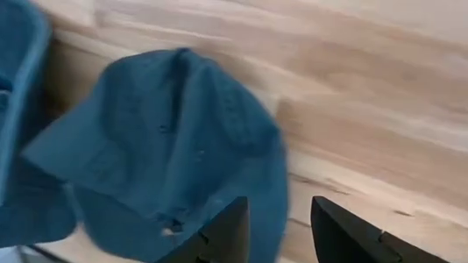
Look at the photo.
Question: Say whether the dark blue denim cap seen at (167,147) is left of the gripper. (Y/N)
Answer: Y

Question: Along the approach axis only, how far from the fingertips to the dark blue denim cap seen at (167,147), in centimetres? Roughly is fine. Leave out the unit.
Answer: 9

